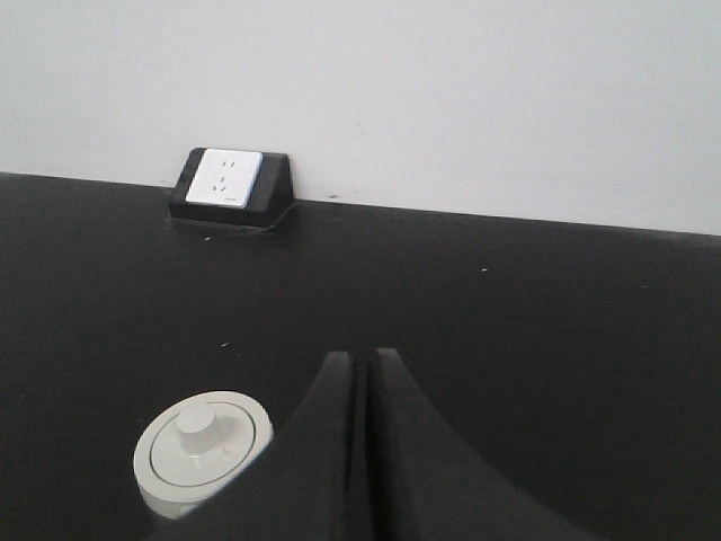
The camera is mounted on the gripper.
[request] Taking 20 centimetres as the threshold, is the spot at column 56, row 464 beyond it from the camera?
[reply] Yes
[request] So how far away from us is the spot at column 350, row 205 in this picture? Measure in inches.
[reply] 29.9 inches
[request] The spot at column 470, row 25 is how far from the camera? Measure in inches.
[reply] 23.5 inches
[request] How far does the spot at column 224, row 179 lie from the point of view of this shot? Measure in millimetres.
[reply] 737 millimetres
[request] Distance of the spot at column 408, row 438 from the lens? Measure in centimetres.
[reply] 8.2 centimetres
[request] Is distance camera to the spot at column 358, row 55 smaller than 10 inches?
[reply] No
